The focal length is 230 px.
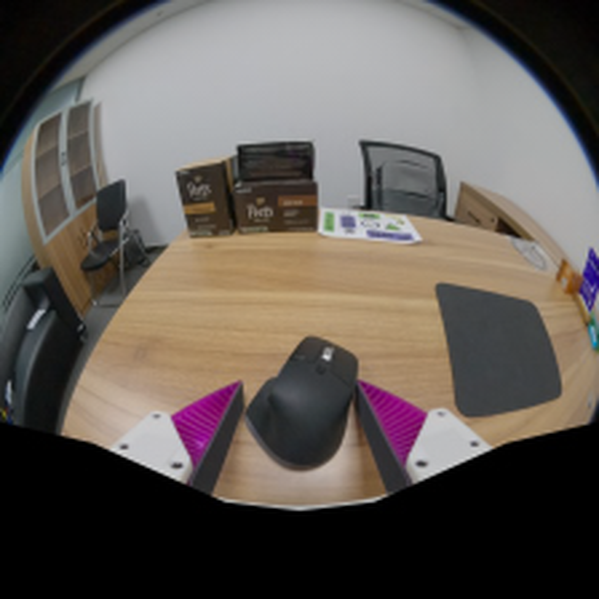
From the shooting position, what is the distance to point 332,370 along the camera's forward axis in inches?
6.54

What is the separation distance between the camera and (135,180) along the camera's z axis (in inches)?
55.58

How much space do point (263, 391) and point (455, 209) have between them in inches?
60.09

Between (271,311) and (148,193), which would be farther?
(148,193)

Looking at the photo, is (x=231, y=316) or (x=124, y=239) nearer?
(x=231, y=316)

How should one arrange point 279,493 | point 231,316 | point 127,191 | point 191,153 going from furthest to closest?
point 127,191, point 191,153, point 231,316, point 279,493

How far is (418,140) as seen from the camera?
3.771 ft

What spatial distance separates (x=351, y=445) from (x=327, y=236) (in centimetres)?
33.7

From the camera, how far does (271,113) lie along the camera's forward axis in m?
1.144

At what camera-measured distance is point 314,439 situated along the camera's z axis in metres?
0.139

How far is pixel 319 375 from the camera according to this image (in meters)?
0.159

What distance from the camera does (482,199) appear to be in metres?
0.841

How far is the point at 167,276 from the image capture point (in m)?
0.333

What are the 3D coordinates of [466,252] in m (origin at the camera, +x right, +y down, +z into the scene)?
(0.336, -0.092, 0.376)

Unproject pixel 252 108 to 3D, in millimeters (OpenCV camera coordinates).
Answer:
(-307, -1239, 1113)

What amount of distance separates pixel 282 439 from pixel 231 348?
119 mm

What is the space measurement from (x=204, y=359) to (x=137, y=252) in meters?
2.100

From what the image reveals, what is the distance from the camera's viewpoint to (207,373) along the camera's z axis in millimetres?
212

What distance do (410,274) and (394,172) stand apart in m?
0.654

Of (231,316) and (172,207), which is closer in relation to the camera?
(231,316)

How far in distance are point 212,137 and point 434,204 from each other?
144.4 cm

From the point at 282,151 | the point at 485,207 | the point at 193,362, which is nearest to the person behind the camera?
the point at 193,362

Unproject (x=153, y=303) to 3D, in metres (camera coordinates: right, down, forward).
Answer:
(-0.209, 0.007, 0.288)
